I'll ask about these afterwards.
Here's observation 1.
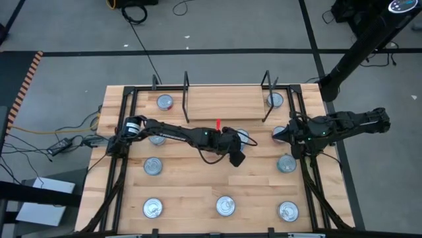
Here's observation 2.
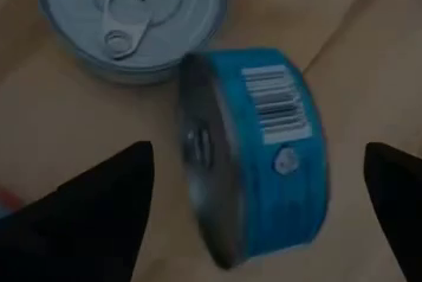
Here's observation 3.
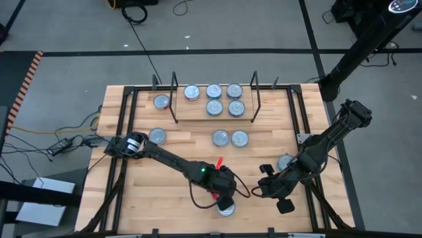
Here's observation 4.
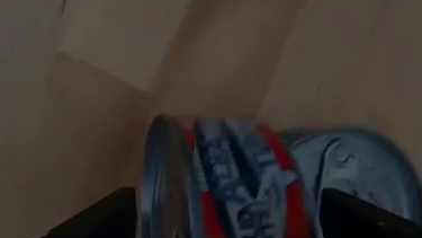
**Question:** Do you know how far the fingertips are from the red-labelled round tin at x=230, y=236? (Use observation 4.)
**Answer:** 23 mm

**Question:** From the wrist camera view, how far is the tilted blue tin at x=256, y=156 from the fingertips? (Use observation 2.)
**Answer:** 9 mm

